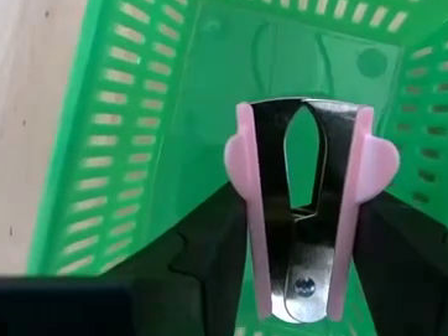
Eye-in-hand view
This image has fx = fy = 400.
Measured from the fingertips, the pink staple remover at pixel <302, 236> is 2 cm away.
